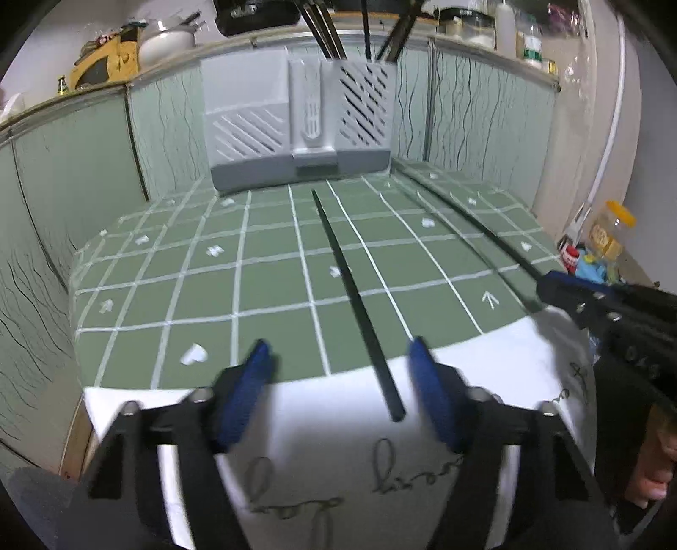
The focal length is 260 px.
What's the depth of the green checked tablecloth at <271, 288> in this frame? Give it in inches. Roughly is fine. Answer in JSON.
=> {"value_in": 7}
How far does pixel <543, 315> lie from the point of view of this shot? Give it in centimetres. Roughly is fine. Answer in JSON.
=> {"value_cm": 15}
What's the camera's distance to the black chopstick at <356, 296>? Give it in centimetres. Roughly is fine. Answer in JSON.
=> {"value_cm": 16}
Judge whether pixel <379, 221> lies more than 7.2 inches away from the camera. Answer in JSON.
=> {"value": true}
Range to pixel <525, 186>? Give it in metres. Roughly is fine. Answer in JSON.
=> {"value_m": 0.64}
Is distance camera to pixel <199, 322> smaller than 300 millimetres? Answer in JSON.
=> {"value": true}
